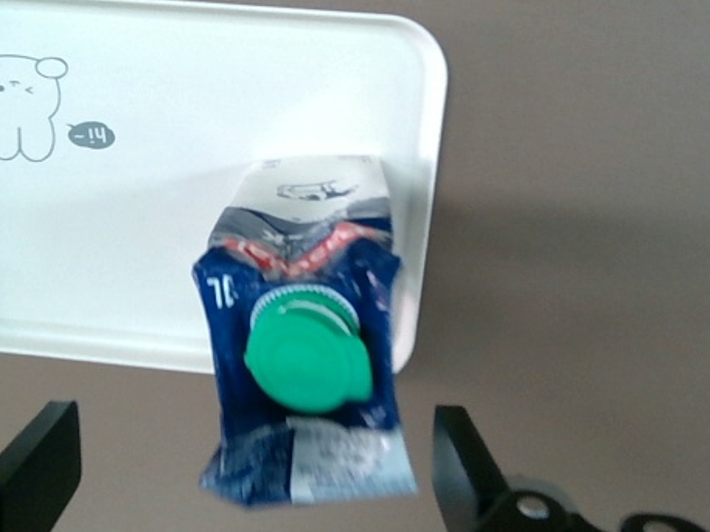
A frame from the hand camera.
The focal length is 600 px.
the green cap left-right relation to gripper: right
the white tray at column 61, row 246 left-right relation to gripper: left
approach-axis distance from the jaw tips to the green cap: 0.4 inches
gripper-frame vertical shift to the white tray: up: 0.3 inches
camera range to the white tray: 14.8 inches
